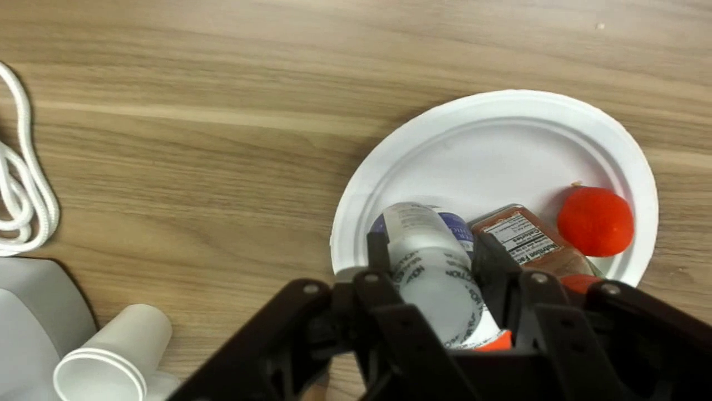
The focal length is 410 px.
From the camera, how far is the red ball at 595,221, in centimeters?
about 25.0 centimeters
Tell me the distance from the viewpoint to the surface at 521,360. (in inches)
about 3.7 inches
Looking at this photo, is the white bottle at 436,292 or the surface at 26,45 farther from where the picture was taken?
the surface at 26,45
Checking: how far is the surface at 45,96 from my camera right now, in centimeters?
about 27.1 centimeters
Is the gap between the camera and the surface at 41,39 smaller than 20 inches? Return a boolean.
true
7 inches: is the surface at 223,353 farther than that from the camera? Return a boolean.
false
